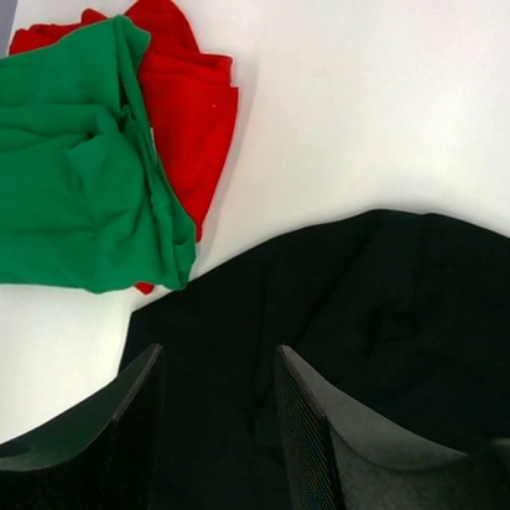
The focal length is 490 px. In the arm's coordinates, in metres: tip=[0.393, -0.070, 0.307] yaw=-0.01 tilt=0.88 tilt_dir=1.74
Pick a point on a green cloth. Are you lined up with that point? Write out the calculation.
Green cloth: at (67, 198)
Where the gripper would land if lowered straight down: (289, 316)
Gap right in the image ≈ -0.190 m
Gap up in the image ≈ 0.103 m
Image right, in the arm's axes = (cos(yaw), sin(yaw)) = (cos(-0.01), sin(-0.01)) = (1.000, -0.010)
Image up, in the arm's axes = (-sin(yaw), cos(yaw)) = (0.010, 1.000)
Move = gap right × image right + gap up × image up = -0.190 × (1.000, -0.010) + 0.103 × (0.010, 1.000) = (-0.189, 0.105) m
New position = tip + move = (0.393, -0.070) + (-0.189, 0.105) = (0.204, 0.035) m
Distance to move = √((-0.189)² + 0.105²) = 0.216 m
Lined up (within 0.02 m)? 0.216 ≥ 0.02, so no
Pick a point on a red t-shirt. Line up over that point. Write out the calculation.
Red t-shirt: at (191, 95)
Where the gripper would land if lowered straight down: (289, 316)
Gap right in the image ≈ -0.075 m
Gap up in the image ≈ 0.179 m
Image right, in the arm's axes = (cos(yaw), sin(yaw)) = (cos(-0.01), sin(-0.01)) = (1.000, -0.010)
Image up, in the arm's axes = (-sin(yaw), cos(yaw)) = (0.010, 1.000)
Move = gap right × image right + gap up × image up = -0.075 × (1.000, -0.010) + 0.179 × (0.010, 1.000) = (-0.073, 0.180) m
New position = tip + move = (0.393, -0.070) + (-0.073, 0.180) = (0.320, 0.110) m
Distance to move = √((-0.073)² + 0.180²) = 0.194 m
Lined up already (within 0.02 m)? 0.194 ≥ 0.02, so no
